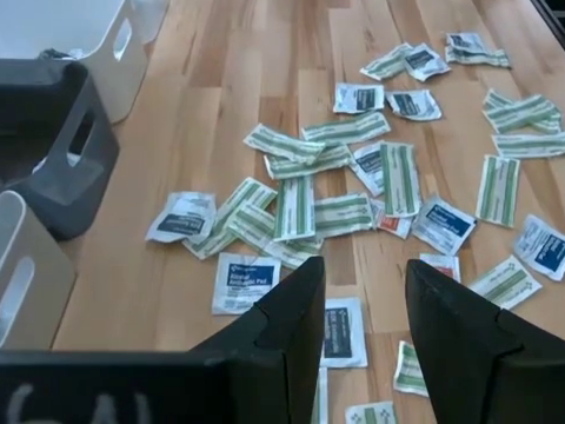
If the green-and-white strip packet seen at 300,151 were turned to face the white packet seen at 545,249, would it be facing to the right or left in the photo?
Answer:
Right.
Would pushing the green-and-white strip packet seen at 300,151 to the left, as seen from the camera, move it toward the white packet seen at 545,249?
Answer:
No.
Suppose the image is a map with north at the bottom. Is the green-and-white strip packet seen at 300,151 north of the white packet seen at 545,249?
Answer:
No.
